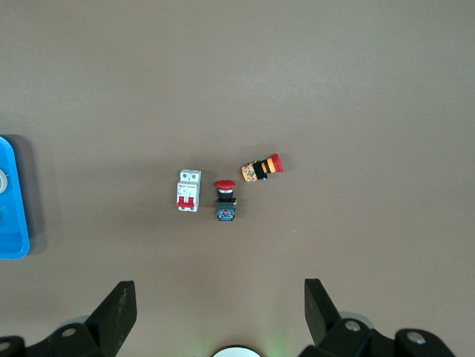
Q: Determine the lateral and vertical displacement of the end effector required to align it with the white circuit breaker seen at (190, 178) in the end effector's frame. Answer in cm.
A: left 7.8 centimetres / up 1.8 centimetres
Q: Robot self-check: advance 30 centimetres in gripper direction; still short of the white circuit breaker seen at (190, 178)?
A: yes
